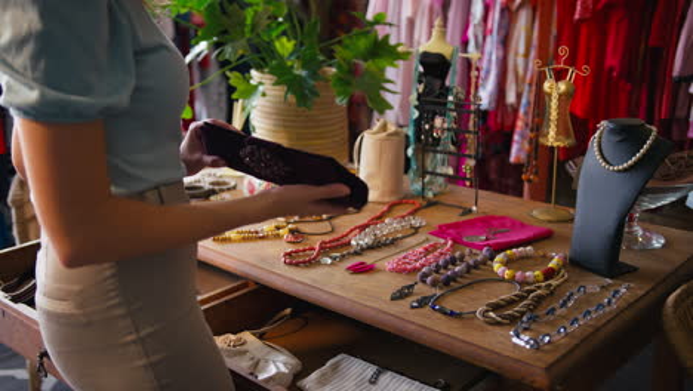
The estimated length of the pink clutch purse @ x=490, y=233 is 23 cm.
The actual length of the earring display stand @ x=557, y=126 is close to 34 cm.
